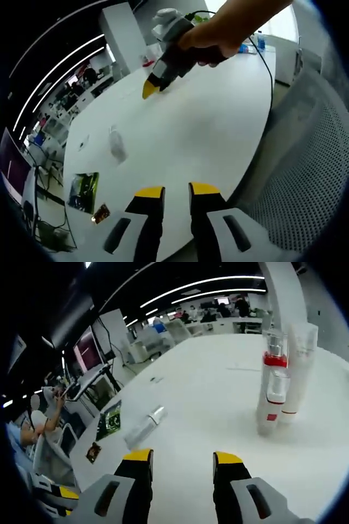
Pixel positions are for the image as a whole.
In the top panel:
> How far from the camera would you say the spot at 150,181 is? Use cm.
Approximately 19.5 centimeters.
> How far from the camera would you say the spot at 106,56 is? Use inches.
Roughly 156.1 inches.
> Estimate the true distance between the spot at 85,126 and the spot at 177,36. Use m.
It's about 0.606 meters.
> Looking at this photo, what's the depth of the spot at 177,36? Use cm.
Roughly 14.4 centimeters from the viewpoint.
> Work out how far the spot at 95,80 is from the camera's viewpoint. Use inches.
Roughly 118.4 inches from the viewpoint.
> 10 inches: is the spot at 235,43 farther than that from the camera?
no
